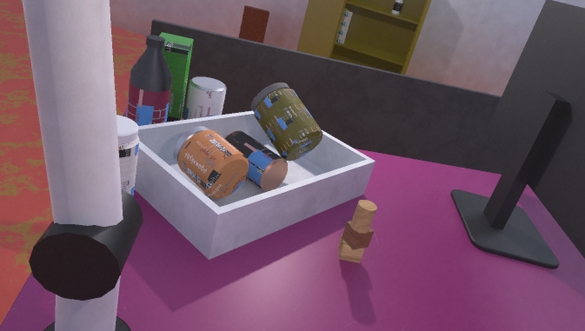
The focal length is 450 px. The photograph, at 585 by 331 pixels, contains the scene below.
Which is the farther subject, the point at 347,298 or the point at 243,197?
the point at 243,197

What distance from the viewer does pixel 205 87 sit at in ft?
2.93

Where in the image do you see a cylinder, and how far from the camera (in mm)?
(363, 216), 656 mm

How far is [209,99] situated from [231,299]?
45.3 centimetres

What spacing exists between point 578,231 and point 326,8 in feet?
6.41

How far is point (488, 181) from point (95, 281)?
990mm

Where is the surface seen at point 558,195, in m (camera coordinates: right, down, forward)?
(0.436, 0.048, 0.732)

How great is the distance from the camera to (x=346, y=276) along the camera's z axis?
66.0 centimetres

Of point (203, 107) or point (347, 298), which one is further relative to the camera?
point (203, 107)

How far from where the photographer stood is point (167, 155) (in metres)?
0.81

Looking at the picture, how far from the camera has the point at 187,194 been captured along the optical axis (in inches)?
24.78

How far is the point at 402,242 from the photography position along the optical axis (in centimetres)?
77.4

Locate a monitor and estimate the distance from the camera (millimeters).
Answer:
[575, 130], 728 millimeters

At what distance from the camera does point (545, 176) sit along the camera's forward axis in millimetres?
782

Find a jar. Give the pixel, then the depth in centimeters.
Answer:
(210,162), 67.6 centimeters

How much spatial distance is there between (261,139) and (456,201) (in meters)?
0.43

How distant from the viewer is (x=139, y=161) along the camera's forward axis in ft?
2.30

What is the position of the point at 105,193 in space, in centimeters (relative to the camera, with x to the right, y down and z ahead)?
(-13.9, 2.0, 34.2)

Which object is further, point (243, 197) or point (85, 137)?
point (243, 197)

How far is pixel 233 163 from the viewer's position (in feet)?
2.25
